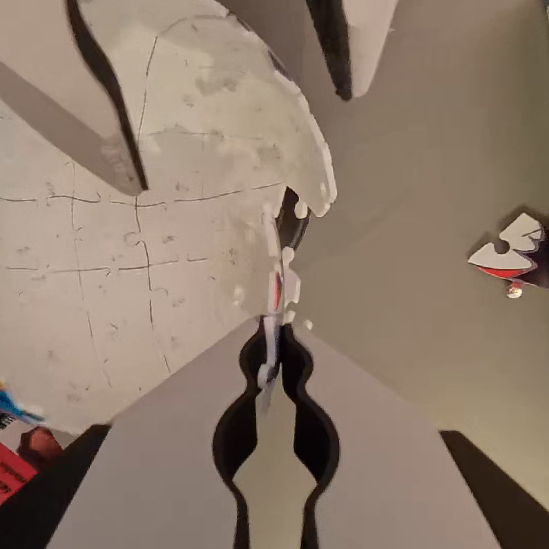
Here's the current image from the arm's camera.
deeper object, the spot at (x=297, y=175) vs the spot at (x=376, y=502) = spot at (x=297, y=175)
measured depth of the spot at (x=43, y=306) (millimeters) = 171
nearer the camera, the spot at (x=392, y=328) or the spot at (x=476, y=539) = spot at (x=476, y=539)
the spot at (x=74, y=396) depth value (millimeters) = 164
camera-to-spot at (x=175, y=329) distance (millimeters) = 186
